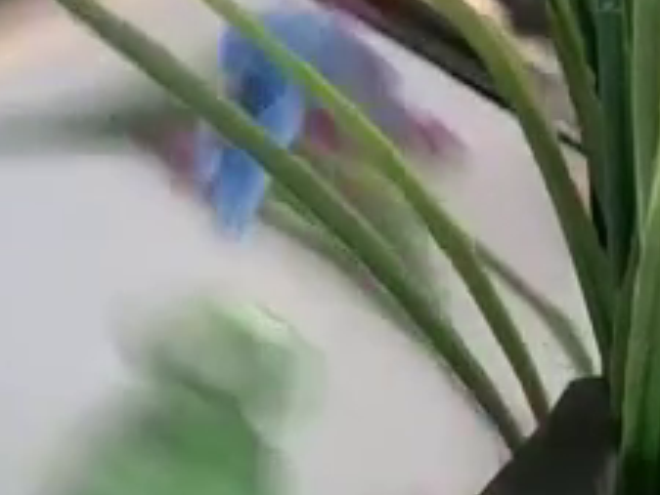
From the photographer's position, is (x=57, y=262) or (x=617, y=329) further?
(x=57, y=262)

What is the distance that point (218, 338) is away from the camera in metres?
0.312

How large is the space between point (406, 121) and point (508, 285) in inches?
5.95

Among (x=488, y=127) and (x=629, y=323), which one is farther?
(x=488, y=127)

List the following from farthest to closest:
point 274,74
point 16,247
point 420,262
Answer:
1. point 274,74
2. point 420,262
3. point 16,247

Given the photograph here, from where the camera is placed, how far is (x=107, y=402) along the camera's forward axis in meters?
0.445

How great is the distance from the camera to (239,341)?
314mm

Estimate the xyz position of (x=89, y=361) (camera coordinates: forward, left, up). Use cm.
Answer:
(45.8, 10.3, -5.1)

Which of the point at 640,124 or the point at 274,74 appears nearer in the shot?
the point at 640,124

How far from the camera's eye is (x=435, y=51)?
2.418 ft

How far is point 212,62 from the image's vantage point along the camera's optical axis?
2.116 feet

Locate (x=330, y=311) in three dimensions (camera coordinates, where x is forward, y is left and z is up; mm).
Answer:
(519, -2, -34)

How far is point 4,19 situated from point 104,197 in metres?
0.152

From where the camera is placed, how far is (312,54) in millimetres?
685

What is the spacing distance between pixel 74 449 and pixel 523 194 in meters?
0.344

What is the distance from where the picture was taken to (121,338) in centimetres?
47.2

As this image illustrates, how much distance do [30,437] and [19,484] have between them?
2.2 cm

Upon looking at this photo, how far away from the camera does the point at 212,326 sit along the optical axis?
0.315 m

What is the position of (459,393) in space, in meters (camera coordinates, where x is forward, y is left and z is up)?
(0.502, -0.069, -0.078)

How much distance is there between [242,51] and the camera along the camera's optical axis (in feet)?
2.175

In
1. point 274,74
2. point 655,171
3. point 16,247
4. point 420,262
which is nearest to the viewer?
point 655,171

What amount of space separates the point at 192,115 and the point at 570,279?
0.252m
